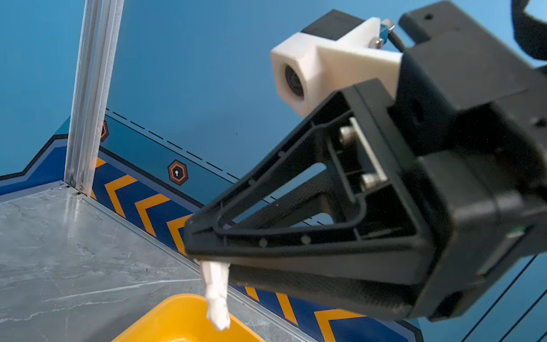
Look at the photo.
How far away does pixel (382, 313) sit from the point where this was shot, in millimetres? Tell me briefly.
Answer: It's about 110 mm away.
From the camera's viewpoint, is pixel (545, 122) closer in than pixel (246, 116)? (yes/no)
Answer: Yes.
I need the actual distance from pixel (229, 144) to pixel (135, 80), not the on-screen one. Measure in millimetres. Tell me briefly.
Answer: About 218 mm.
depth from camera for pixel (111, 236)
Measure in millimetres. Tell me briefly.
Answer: I'd estimate 487 mm.
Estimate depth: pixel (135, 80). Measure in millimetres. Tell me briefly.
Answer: That's 558 mm.
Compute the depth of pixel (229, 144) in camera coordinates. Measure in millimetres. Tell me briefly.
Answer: 530 mm from the camera.
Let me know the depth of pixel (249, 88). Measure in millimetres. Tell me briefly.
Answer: Somewhere near 504 mm.
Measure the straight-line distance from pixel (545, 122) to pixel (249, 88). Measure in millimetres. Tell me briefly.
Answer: About 460 mm, straight-line.
